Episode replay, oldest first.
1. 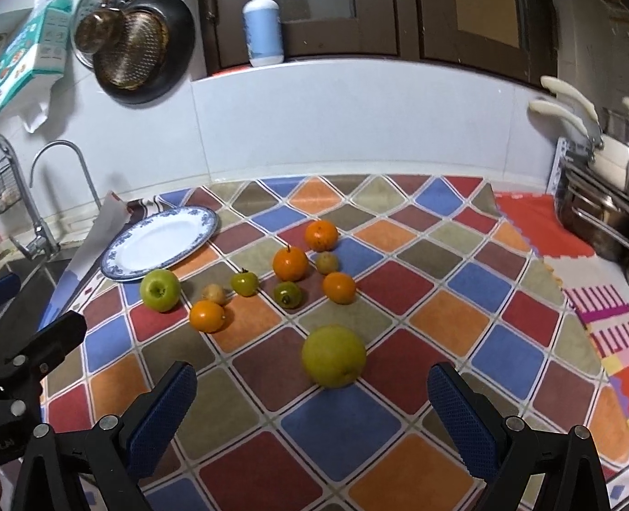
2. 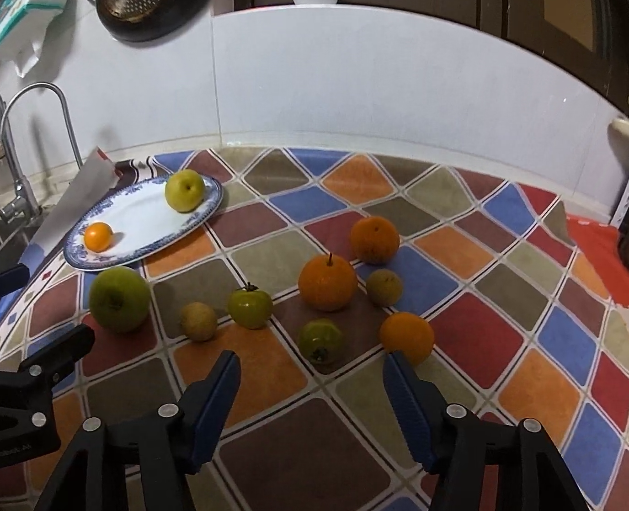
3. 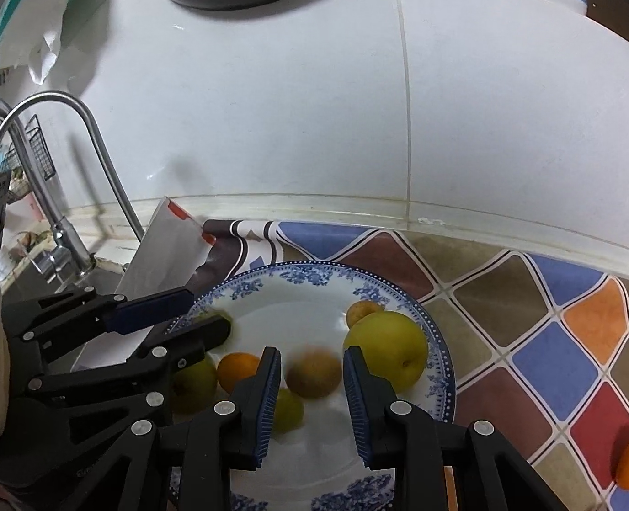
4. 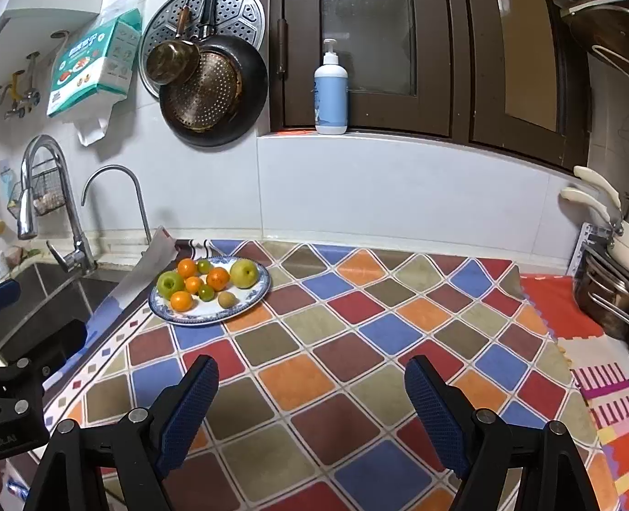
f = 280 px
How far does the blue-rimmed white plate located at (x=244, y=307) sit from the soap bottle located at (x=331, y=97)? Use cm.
around 38.5 cm

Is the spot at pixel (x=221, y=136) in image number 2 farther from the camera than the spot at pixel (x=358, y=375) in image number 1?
yes

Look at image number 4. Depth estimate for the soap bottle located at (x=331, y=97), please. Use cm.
around 44.4 cm

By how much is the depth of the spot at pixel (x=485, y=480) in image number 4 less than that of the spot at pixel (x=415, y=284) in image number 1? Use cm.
26.6 cm

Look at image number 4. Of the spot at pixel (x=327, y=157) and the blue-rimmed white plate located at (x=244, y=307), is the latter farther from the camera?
no

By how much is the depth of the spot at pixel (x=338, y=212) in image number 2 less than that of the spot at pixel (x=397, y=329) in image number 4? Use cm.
7.4 cm

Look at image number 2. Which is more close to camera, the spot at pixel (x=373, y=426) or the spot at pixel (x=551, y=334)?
the spot at pixel (x=373, y=426)

